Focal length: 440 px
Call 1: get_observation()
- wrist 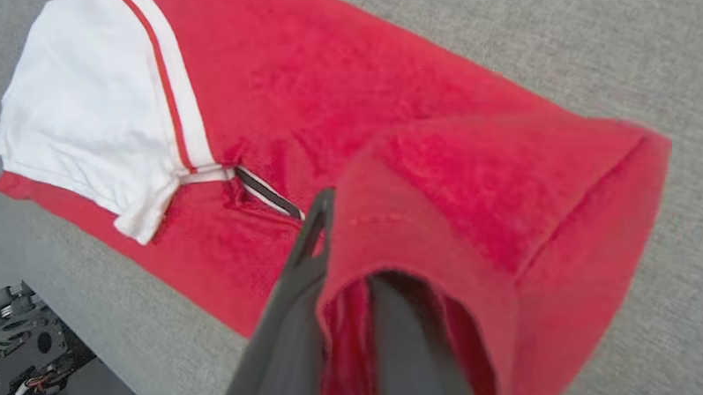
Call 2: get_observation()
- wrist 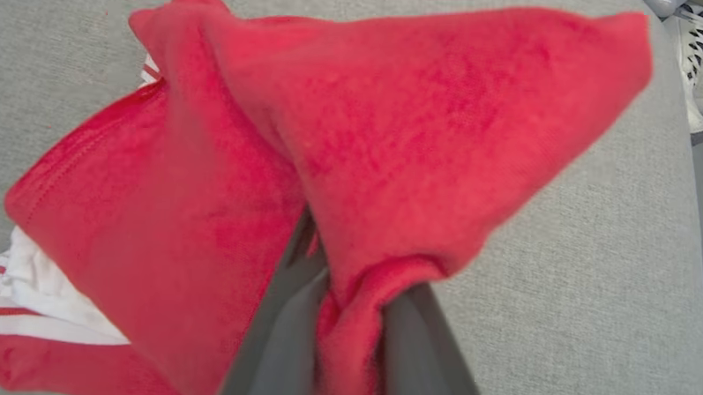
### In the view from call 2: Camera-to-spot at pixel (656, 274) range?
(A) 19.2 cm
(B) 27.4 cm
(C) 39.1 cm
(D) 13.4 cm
B

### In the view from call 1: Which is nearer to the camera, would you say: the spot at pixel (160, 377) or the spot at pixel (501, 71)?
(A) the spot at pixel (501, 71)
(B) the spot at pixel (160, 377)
A

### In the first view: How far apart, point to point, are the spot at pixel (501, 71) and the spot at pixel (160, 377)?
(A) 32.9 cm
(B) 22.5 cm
B

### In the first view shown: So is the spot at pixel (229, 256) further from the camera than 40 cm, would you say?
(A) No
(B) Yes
A

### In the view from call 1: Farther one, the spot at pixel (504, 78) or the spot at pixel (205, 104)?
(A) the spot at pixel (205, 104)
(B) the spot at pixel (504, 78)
A

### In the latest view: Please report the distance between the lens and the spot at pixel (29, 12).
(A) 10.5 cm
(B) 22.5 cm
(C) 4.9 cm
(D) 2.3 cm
B

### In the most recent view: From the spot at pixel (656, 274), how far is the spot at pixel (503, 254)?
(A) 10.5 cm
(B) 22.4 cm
A

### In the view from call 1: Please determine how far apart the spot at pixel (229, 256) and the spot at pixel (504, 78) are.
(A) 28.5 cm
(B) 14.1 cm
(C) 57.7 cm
B

